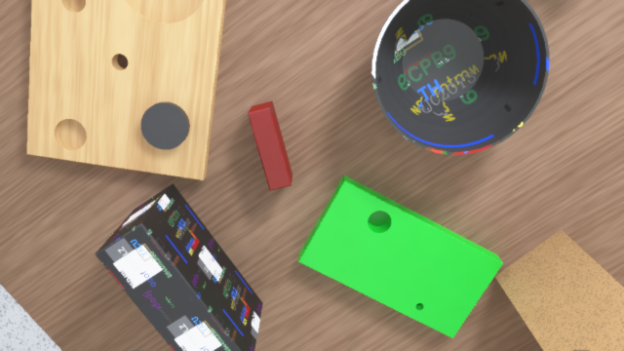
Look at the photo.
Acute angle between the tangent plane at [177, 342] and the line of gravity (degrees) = 90°
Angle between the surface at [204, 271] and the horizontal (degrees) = 90°
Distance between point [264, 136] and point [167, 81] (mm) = 71 mm
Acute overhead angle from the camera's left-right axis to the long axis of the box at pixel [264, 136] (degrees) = 76°
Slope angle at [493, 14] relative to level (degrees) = 60°
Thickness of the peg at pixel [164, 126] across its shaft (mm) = 30 mm
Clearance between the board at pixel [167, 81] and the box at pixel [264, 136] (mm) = 24 mm
